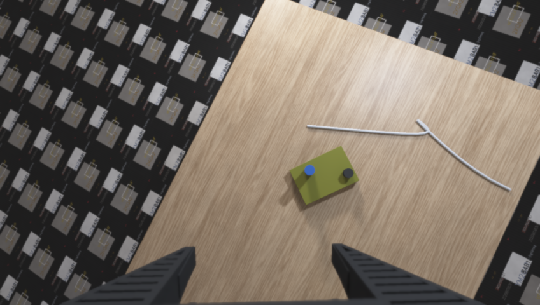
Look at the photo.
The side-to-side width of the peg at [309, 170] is 1.7 cm.
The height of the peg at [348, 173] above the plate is 1.6 cm.
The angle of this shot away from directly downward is 10 degrees.
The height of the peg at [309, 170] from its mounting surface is 5.4 cm.
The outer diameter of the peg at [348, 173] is 1.7 cm.
